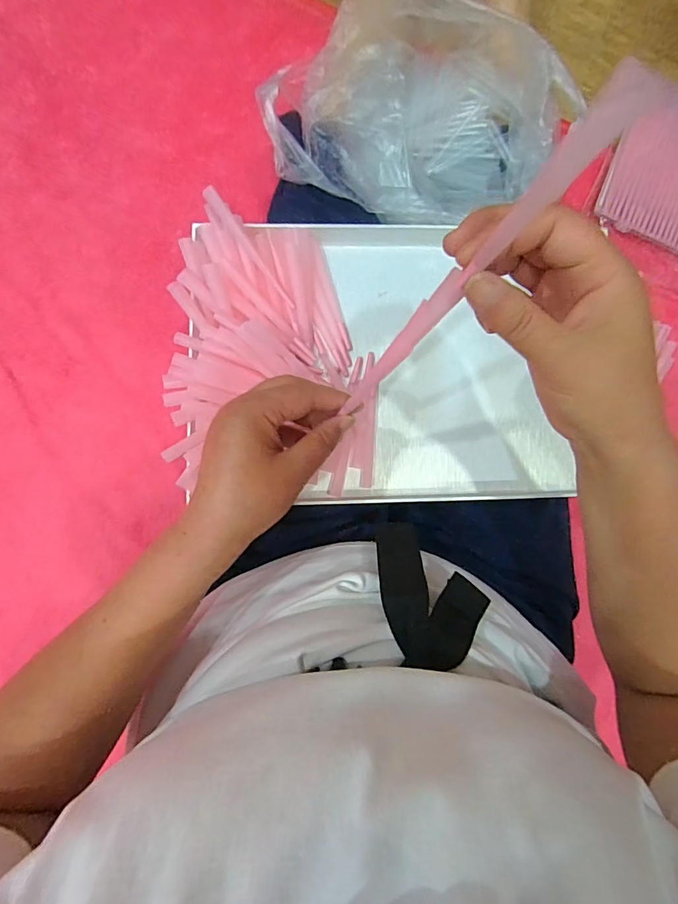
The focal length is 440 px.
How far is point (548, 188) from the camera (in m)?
0.21
